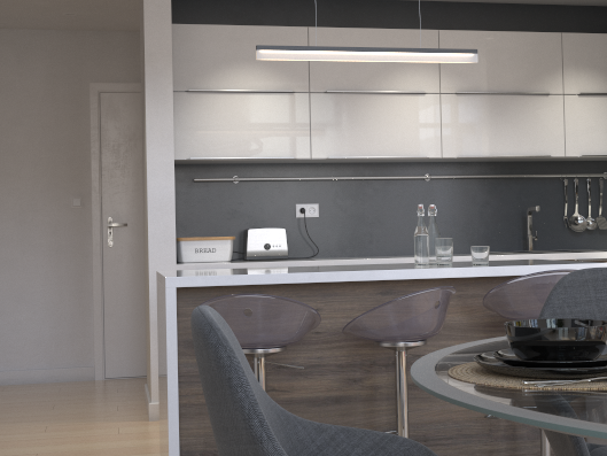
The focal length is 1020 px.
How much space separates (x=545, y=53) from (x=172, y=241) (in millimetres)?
2646

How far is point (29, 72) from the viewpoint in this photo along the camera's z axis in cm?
728

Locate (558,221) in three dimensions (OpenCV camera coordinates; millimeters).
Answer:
(1699, -46, 6722)

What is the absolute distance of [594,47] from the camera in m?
6.44

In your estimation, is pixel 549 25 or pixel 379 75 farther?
pixel 549 25

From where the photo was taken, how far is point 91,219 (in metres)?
7.35

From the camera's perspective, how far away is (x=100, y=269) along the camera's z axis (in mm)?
7345

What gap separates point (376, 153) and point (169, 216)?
1350mm

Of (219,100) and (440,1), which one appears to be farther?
(440,1)

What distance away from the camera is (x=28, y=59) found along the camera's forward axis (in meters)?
7.28

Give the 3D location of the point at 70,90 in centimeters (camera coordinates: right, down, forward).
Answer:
(-166, -98, 733)

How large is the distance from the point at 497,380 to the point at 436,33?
5009 millimetres

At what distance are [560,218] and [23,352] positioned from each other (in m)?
3.83

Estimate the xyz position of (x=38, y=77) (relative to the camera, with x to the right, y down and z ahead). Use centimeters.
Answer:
(-188, -107, 729)

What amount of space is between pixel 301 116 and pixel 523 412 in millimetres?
4954

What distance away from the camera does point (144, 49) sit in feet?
18.8

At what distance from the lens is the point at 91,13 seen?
6.79 meters

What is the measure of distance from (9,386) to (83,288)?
0.83m

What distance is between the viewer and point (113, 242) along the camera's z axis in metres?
7.36

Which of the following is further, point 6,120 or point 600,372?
point 6,120

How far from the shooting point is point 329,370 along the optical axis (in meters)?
4.18

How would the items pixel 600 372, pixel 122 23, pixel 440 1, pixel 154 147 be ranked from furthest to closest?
pixel 122 23, pixel 440 1, pixel 154 147, pixel 600 372

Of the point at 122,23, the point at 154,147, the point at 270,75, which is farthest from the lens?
the point at 122,23
